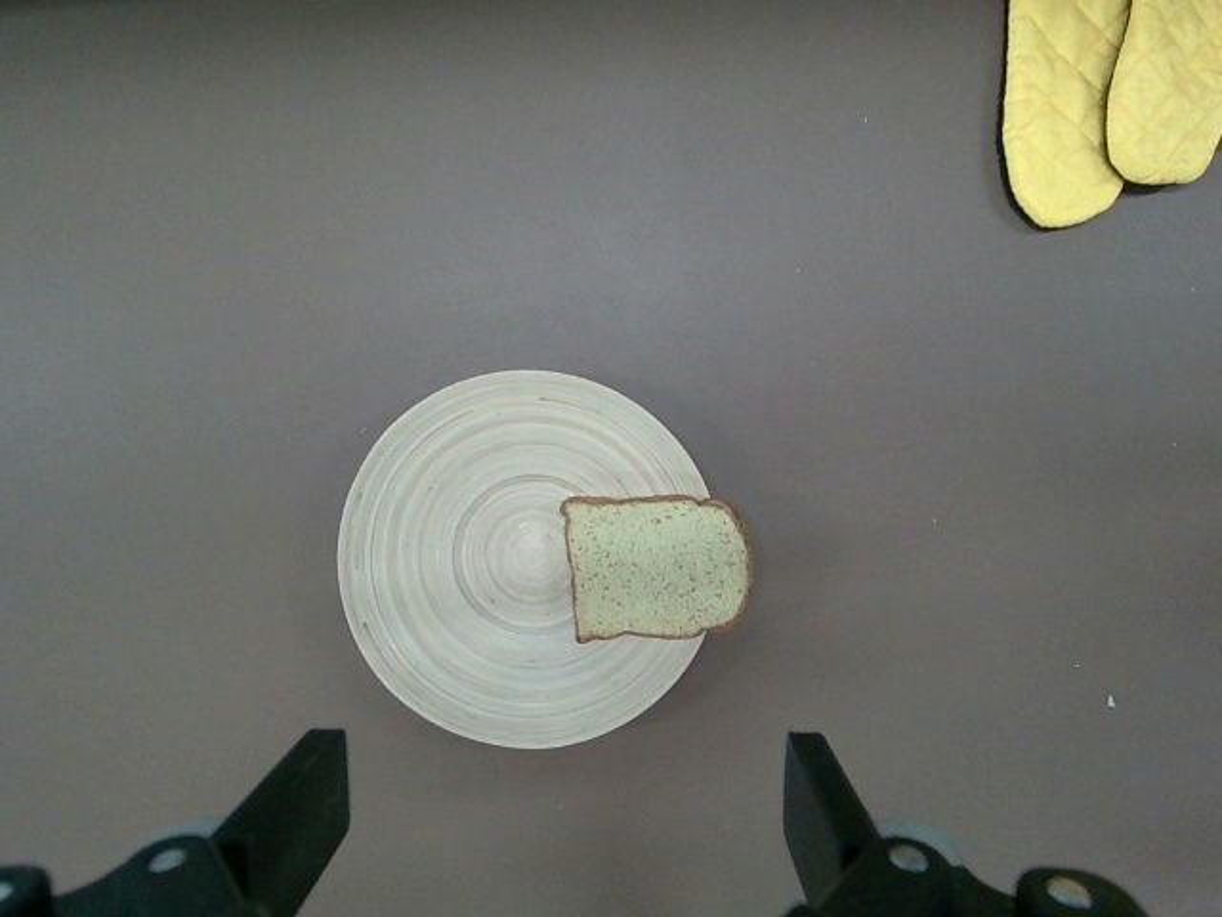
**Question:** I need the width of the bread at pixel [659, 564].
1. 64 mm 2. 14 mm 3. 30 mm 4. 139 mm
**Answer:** 4.

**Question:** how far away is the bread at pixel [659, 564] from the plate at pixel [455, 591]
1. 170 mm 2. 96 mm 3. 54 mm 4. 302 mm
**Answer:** 1.

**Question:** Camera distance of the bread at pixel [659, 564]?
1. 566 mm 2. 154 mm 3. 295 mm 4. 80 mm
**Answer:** 1.

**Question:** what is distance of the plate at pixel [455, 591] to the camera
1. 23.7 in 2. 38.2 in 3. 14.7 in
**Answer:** 1.

